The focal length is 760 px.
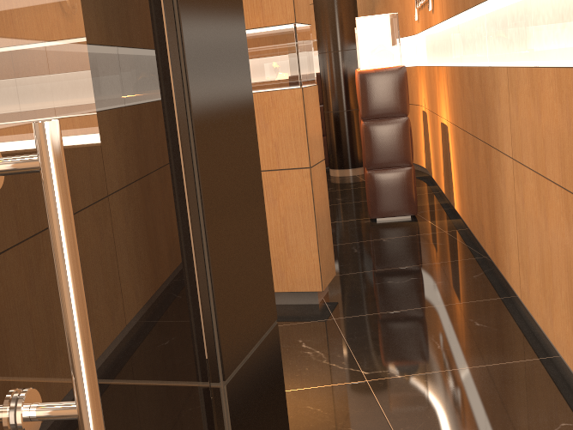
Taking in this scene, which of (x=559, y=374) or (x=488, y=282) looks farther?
(x=488, y=282)

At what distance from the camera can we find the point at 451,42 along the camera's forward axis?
6511 millimetres

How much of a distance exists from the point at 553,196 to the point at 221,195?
2.32 metres

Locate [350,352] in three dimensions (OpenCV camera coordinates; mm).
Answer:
(350, 755, 4239)

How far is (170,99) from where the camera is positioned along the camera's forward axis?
4.70 ft

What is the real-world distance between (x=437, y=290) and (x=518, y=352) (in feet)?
3.97

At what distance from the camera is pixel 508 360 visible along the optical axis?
394 centimetres

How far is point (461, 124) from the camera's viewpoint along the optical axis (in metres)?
6.37

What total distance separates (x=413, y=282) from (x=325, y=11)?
6113 mm

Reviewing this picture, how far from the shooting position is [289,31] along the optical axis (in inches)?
188

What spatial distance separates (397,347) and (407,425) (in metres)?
0.93

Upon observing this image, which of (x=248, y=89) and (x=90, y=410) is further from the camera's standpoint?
(x=248, y=89)

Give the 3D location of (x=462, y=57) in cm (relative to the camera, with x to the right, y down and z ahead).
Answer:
(137, -122, 595)

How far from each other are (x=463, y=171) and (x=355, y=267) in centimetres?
132

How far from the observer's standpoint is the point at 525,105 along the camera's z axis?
3905 mm

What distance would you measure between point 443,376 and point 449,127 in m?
3.78

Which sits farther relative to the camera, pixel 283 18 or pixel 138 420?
pixel 283 18

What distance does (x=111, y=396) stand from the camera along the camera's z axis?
3.23 ft

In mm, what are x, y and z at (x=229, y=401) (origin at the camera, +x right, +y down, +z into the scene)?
(-120, 389, 1601)

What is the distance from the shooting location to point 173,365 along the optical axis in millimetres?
1305

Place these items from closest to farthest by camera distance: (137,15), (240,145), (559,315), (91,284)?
1. (91,284)
2. (137,15)
3. (240,145)
4. (559,315)

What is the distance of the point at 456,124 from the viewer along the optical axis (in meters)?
6.64

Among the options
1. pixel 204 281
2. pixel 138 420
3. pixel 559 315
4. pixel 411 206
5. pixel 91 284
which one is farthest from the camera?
pixel 411 206
